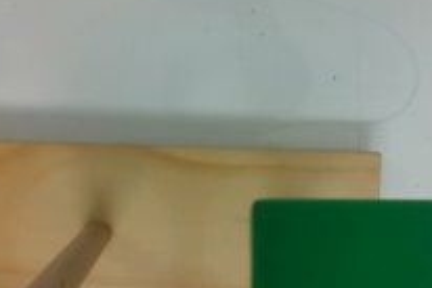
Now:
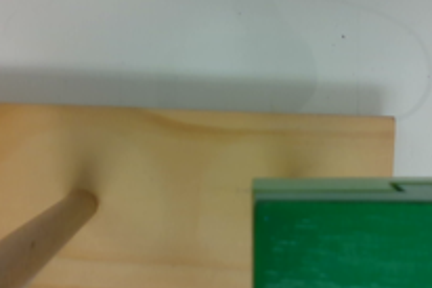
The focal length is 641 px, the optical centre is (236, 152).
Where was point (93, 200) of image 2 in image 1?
[107, 231]
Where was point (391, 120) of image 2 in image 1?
[377, 156]
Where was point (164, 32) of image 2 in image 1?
[171, 75]
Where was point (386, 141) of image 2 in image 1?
[373, 176]
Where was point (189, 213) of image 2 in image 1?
[194, 241]
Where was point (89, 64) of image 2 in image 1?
[103, 104]
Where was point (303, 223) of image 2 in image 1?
moved
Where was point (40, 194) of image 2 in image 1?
[60, 225]
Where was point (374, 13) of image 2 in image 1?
[362, 57]
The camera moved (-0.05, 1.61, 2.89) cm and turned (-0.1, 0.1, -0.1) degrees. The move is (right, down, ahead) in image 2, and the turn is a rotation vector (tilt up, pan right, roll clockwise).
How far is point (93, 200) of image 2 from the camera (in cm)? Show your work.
In image 1: (107, 231)
Lens distortion: small
Corrected for the turn = (107, 231) rotated by (0.1, -0.1, 0.1) degrees = (106, 230)
Parallax in y = 230 - 200 = 30 px
Pixels from centre = 230 - 152 = 78 px
Depth = (focal length * move down - pixels from centre * move ahead) / parallax = (641 * 1.61 - 78 * 2.89) / 30 = (1032.01 - 225.42) / 30 = 806.59 / 30 = 26.9 cm
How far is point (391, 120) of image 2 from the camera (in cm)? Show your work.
In image 1: (377, 156)
Lens distortion: small
Corrected for the turn = (377, 156) rotated by (0.1, -0.1, 0.1) degrees = (376, 155)
Parallax in y = 155 - 120 = 35 px
Pixels from centre = 155 - 152 = 3 px
Depth = (focal length * move down - pixels from centre * move ahead) / parallax = (641 * 1.61 - 3 * 2.89) / 35 = (1032.01 - 8.67) / 35 = 1023.34 / 35 = 29.2 cm
